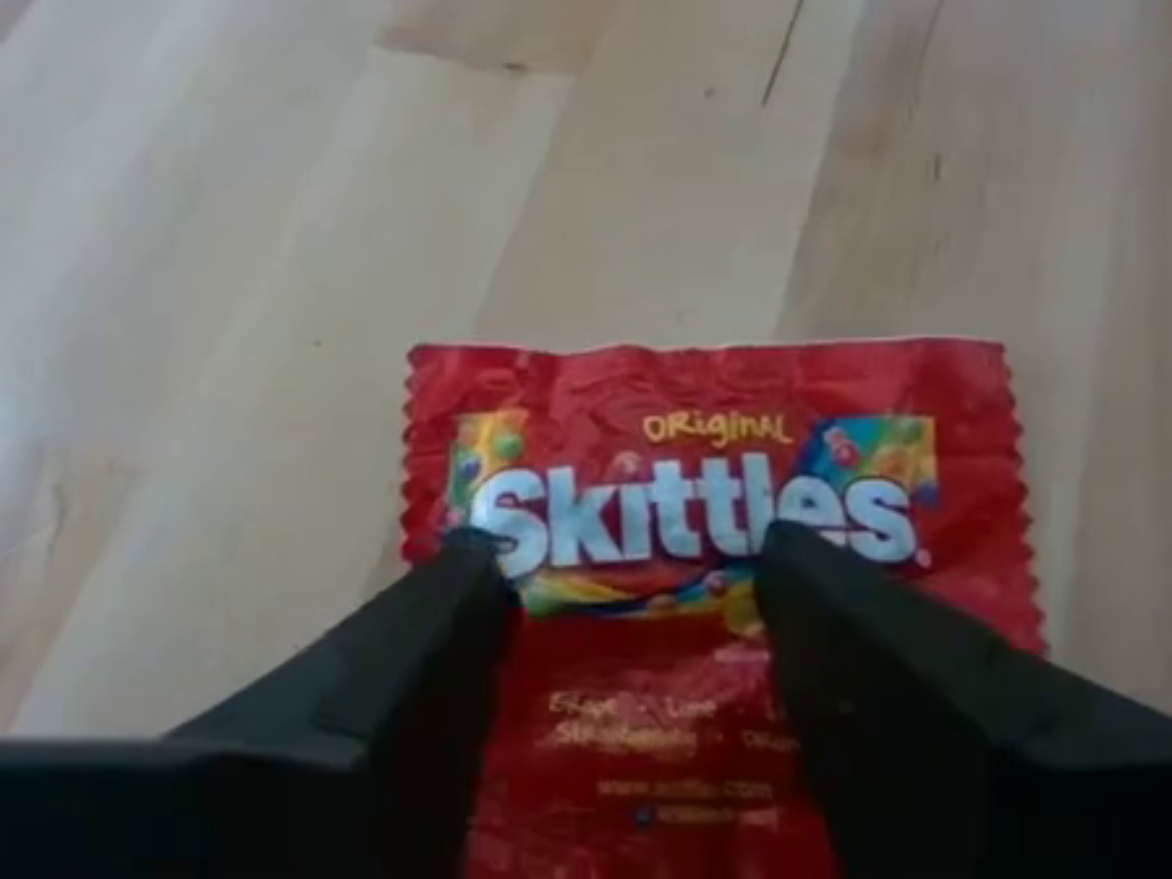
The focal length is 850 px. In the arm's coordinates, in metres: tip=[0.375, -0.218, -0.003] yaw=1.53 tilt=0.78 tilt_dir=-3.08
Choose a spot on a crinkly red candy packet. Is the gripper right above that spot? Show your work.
Crinkly red candy packet: at (629, 456)
Where the gripper would land: (635, 563)
Offset right in the image ≈ 0.000 m
Offset up in the image ≈ 0.011 m
Image right, in the arm's axes = (cos(yaw), sin(yaw)) = (cos(1.53), sin(1.53)) = (0.041, 0.999)
Image up, in the arm's axes = (-sin(yaw), cos(yaw)) = (-0.999, 0.041)
Move = offset right × image right + offset up × image up = 0.000 × (0.041, 0.999) + 0.011 × (-0.999, 0.041) = (-0.011, 0.000) m
New position = tip + move = (0.375, -0.218) + (-0.011, 0.000) = (0.364, -0.218) m
Length of the move = √((-0.011)² + 0.000²) = 0.011 m
Lined up (within 0.02 m)? 0.011 < 0.02, so yes
